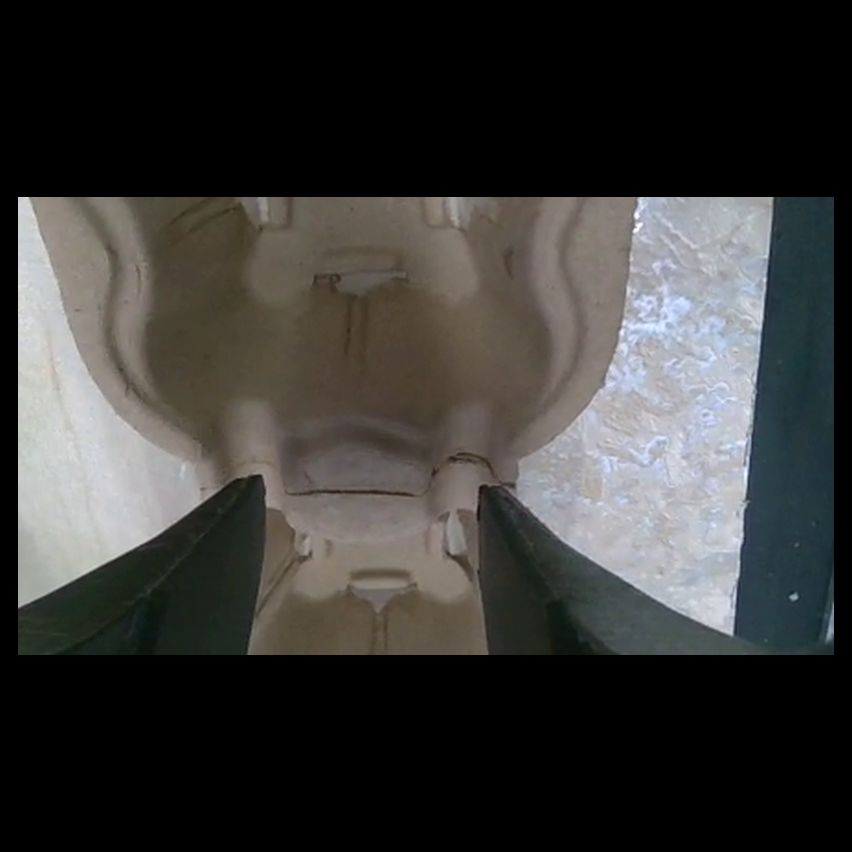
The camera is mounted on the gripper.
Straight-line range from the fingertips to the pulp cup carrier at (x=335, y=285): 0.06 m.
